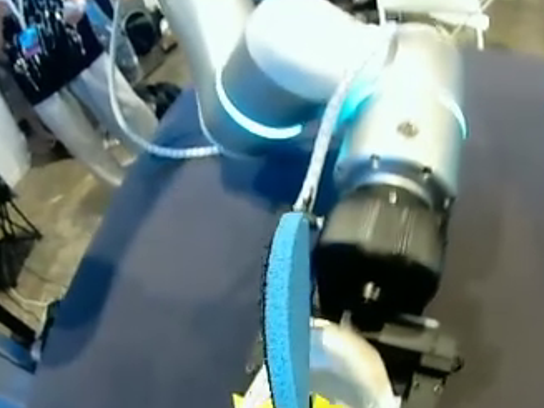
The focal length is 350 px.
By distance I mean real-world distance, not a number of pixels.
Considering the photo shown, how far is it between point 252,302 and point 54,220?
6.817 feet

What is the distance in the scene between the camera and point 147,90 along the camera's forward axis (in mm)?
2404

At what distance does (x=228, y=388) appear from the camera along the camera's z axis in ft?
0.789

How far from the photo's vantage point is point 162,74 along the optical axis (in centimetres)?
305.1

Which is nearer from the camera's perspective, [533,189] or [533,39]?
[533,189]

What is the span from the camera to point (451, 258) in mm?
277

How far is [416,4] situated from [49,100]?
155.2 cm

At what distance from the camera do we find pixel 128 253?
0.370 m

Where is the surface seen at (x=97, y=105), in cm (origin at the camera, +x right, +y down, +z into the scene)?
(-75.2, -45.1, 134.9)

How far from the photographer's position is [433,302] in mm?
253

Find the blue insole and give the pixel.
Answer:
(286, 307)

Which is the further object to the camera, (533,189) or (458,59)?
(533,189)

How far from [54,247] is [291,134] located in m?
1.882

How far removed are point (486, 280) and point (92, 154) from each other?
5.492 ft

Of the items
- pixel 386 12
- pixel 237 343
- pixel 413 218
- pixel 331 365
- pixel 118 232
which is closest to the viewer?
pixel 331 365

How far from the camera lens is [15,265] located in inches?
66.64

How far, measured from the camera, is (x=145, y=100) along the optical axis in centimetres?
223.8

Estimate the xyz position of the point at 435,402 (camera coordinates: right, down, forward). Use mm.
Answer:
(98, 116, 168)
